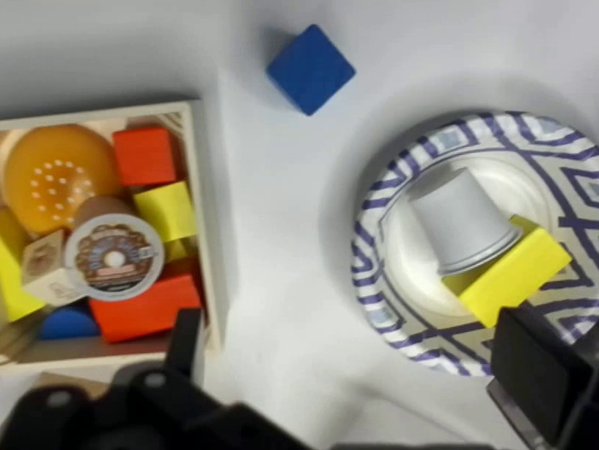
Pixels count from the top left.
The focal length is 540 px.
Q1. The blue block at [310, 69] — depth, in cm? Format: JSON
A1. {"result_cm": 24.7}

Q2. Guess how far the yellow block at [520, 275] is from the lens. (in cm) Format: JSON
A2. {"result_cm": 30.2}

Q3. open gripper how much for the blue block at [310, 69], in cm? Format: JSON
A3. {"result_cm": 3.1}

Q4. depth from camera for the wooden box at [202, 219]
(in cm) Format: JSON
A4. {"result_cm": 26.8}

